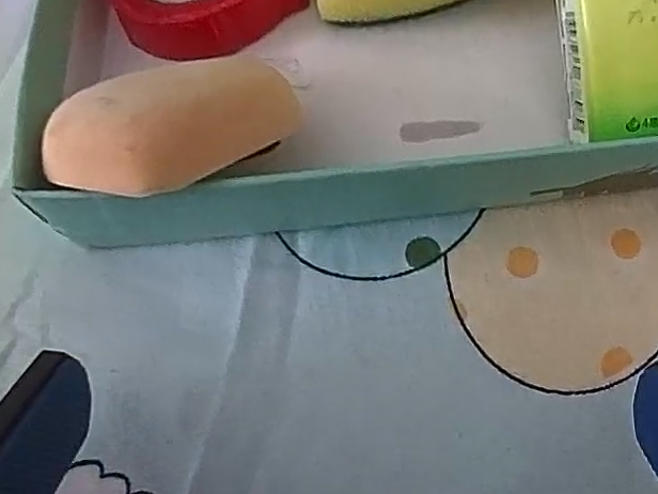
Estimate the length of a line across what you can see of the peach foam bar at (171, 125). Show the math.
Real size ≈ 5.1 cm
Opposite edges: (41, 161), (298, 92)
Size in pixels = √((298 − 41)² + (161 − 92)²) = 266 px
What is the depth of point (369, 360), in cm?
12.8
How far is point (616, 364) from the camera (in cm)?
12.5
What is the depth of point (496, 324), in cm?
13.0
